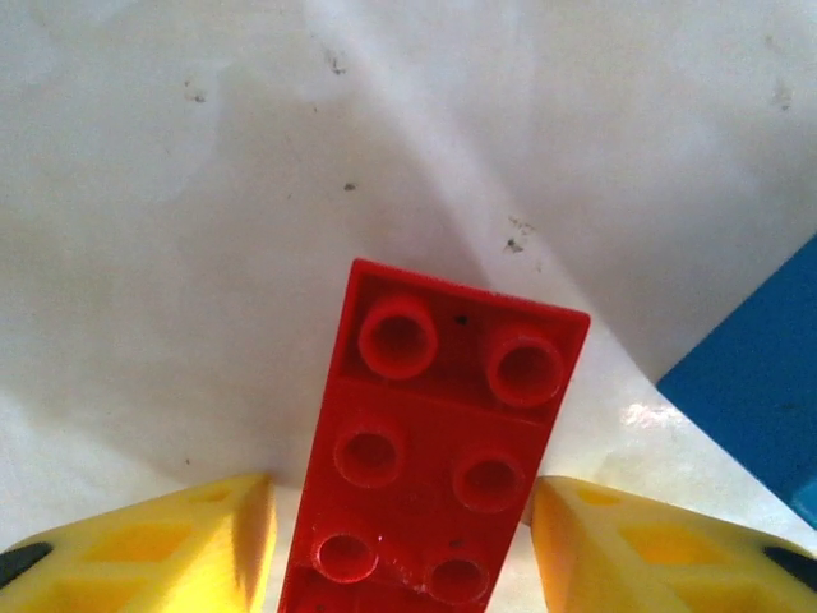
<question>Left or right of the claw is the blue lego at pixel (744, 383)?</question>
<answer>right</answer>
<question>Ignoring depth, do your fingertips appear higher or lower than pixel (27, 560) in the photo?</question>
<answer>higher</answer>
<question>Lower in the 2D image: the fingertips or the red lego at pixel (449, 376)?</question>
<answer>the fingertips</answer>
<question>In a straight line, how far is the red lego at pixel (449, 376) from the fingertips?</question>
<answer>3.3 cm</answer>
